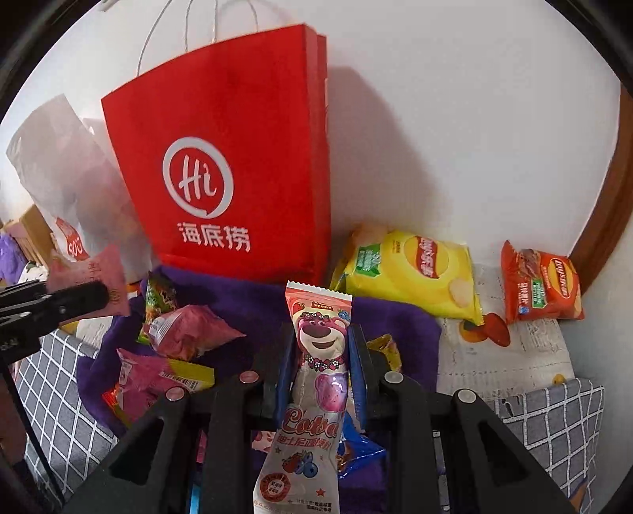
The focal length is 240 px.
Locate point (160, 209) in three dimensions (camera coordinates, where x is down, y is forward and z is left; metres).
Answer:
(-0.067, 0.223, 0.179)

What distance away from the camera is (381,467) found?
0.142 meters

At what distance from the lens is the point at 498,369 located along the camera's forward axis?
20.7 centimetres

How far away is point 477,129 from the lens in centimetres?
20.7

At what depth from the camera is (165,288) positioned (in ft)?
0.791

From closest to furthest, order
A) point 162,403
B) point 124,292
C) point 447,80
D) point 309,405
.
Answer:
point 162,403
point 309,405
point 124,292
point 447,80

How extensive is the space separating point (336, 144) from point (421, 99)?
0.114 metres

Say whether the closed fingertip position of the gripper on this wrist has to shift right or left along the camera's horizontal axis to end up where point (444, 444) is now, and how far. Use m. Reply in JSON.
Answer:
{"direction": "right", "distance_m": 0.039}

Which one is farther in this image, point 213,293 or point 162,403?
point 213,293

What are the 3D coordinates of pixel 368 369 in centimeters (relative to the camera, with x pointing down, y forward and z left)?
(3.7, 8.4, -1.7)

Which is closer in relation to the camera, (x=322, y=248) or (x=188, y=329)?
(x=188, y=329)

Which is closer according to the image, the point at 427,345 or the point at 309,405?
the point at 309,405

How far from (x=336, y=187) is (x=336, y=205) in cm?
2.6

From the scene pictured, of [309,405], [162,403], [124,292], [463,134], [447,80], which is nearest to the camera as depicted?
[162,403]

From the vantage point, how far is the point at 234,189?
0.192 metres

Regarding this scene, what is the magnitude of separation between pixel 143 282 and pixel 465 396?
337 mm

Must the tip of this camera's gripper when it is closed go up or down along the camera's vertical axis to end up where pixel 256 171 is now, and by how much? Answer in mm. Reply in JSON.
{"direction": "up", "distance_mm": 113}

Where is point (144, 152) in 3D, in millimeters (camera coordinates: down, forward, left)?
(-115, 172, 173)

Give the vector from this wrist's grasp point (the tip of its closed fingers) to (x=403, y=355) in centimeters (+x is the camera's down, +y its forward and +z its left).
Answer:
(4.3, 7.9, -7.5)

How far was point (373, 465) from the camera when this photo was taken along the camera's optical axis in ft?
0.475

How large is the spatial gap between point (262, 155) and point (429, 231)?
9.77 inches

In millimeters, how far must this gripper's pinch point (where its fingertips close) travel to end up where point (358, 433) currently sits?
96

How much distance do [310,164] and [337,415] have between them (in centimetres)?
15.5

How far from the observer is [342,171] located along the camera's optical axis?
28.0cm

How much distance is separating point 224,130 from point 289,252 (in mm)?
125

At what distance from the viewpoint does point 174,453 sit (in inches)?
1.62

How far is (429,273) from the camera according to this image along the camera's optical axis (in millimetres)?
262
